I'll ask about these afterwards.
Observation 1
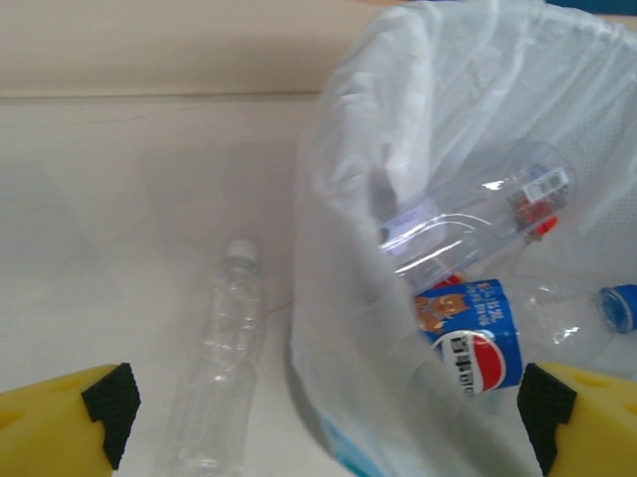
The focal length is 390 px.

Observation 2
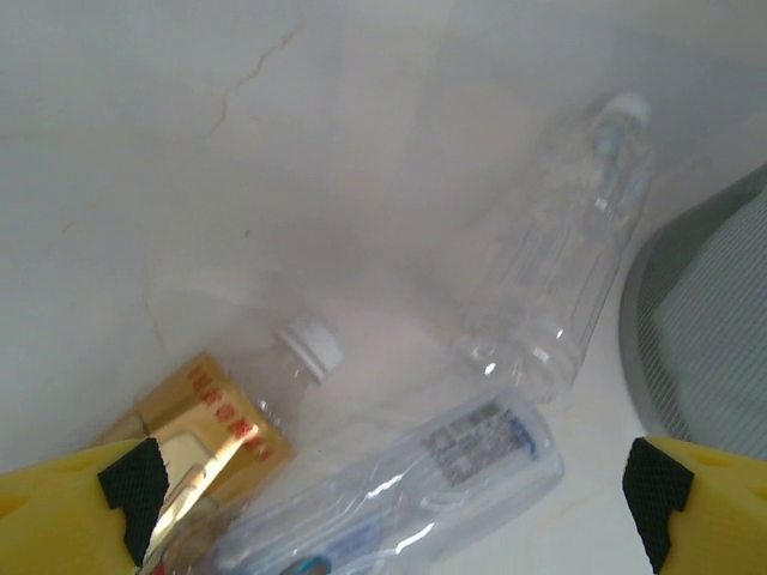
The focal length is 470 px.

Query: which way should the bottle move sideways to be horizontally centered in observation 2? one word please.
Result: left
